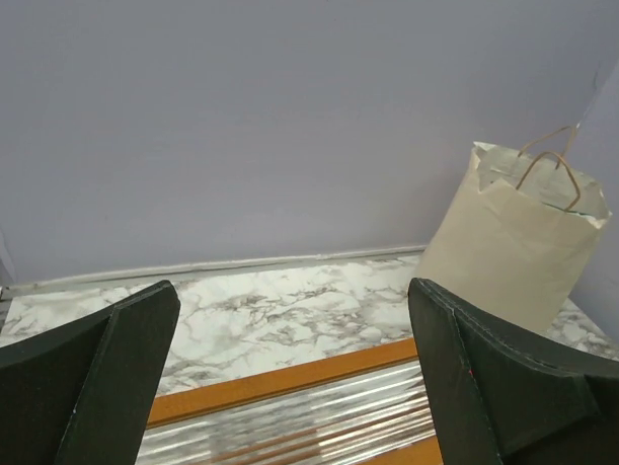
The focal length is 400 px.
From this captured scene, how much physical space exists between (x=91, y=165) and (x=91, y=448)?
637 mm

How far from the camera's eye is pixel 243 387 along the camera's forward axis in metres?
0.297

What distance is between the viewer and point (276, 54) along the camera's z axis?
0.603m

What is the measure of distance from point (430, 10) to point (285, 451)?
0.650 metres

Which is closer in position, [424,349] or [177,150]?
[424,349]

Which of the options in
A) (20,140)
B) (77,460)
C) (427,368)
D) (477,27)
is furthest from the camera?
(477,27)

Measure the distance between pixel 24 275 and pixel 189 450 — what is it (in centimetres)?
63.5

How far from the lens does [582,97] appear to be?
83.0cm

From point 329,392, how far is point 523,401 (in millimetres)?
253

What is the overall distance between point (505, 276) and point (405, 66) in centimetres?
39.0

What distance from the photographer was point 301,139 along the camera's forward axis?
0.706 m

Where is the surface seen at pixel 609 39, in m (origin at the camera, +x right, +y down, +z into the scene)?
(0.577, -0.372, 0.758)

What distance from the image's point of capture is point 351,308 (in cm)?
76.6

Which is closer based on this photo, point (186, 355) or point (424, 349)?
point (424, 349)

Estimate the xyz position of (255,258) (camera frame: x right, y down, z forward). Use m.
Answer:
(-0.113, 0.056, 0.842)

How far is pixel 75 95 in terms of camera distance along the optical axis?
56.3cm

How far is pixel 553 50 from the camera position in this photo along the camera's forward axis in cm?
73.9

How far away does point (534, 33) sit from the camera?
2.317 ft

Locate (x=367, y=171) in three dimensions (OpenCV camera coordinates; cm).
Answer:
(11.5, -12.0, 79.1)

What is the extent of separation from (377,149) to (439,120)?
13.2 cm

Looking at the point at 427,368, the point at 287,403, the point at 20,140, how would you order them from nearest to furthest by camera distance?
the point at 427,368 < the point at 287,403 < the point at 20,140

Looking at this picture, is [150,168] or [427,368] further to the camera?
[150,168]

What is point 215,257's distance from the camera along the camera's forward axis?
817mm
